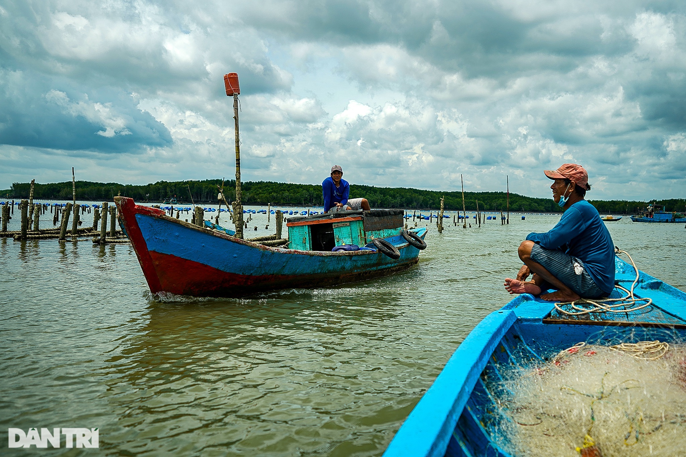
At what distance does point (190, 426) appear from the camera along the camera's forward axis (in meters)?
3.26

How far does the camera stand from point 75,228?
21.1 meters

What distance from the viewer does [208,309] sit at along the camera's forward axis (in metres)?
7.14

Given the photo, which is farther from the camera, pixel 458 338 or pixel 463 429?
pixel 458 338

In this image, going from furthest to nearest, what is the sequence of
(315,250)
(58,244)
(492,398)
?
(58,244) → (315,250) → (492,398)

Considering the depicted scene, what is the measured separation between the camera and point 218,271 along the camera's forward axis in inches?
285

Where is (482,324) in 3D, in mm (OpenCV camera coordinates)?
(1118, 771, 3131)

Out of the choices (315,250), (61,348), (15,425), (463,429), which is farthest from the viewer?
(315,250)

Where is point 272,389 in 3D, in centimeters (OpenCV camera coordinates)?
(-71, 162, 392)

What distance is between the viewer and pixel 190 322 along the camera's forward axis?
632 cm

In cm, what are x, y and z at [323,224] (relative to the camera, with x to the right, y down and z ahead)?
(-58, -11, 1139)

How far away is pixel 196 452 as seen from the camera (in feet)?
9.58

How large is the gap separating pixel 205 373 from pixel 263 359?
70 centimetres

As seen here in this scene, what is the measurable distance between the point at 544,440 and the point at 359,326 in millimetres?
4142

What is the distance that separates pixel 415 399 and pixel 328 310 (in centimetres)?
361

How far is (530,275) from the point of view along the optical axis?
15.2 metres

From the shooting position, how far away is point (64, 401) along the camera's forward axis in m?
3.67

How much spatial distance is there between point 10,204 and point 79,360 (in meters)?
96.7

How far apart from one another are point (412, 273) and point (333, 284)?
4.04 meters

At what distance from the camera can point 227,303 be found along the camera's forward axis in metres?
7.55

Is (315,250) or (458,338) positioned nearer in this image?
(458,338)

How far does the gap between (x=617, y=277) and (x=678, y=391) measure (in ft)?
13.3

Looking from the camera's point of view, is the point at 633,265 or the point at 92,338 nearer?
the point at 633,265
